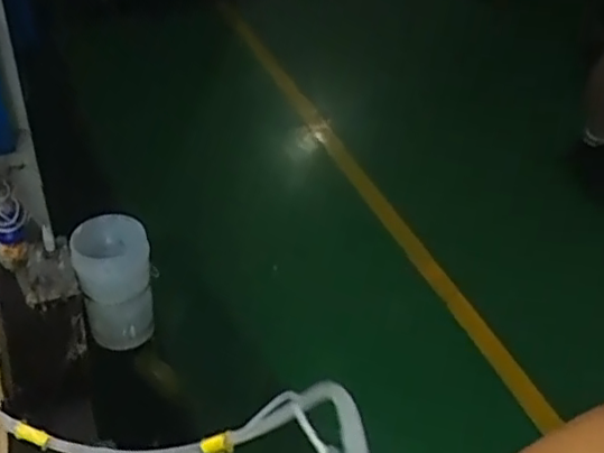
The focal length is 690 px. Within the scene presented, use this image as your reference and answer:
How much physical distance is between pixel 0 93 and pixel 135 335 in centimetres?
27.7

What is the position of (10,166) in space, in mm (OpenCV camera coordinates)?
(-305, -63, 725)

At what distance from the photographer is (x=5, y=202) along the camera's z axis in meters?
0.566

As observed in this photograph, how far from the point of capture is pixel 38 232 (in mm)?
683

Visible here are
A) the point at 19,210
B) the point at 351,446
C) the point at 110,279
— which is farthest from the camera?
the point at 110,279

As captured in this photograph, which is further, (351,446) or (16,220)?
(16,220)

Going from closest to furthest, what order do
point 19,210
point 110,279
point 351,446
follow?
point 351,446 → point 19,210 → point 110,279

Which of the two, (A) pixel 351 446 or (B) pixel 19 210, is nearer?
(A) pixel 351 446

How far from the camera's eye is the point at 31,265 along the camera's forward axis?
0.668m

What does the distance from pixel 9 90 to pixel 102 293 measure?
0.746 feet

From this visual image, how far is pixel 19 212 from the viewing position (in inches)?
22.75

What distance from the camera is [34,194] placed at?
736mm

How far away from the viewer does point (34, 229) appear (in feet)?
2.231

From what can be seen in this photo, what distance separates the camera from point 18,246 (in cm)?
58.9

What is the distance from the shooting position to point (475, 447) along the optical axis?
1.788m

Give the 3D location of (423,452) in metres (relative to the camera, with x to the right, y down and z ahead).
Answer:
(0.310, 0.579, 1.762)

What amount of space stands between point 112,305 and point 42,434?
0.951 ft

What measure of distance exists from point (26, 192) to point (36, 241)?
3.45 inches

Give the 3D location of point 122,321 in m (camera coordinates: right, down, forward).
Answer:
(-0.184, 0.097, 0.709)

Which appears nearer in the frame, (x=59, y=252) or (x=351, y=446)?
(x=351, y=446)

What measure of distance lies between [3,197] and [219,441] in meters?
0.298

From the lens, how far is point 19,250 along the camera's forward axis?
592 mm

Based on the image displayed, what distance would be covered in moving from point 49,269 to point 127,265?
0.240 feet
